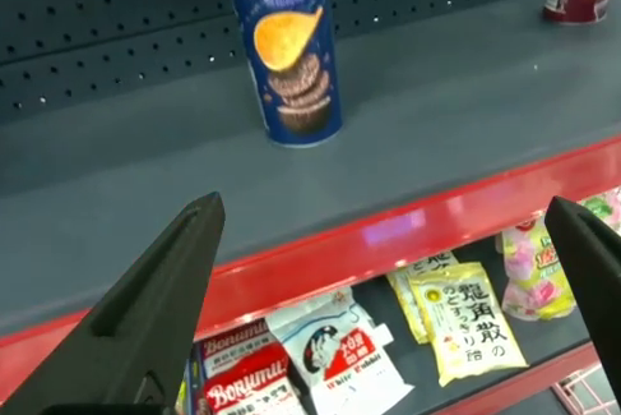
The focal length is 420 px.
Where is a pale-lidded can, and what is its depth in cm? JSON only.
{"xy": [284, 17], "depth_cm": 26.8}
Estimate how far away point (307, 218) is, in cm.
27.5
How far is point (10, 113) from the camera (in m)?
0.433
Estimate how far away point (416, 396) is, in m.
0.608
